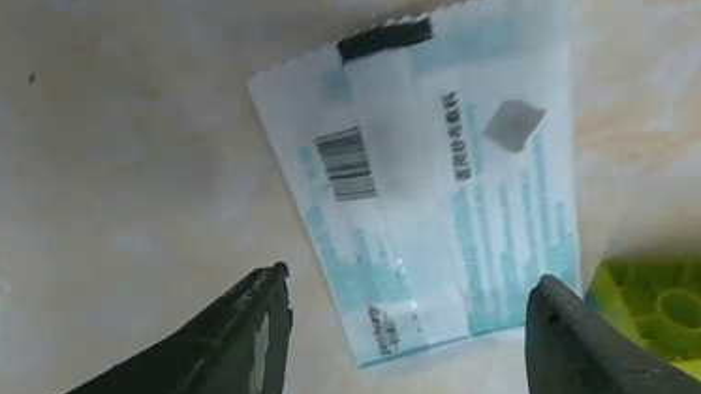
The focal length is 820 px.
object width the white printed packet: 5.8 centimeters
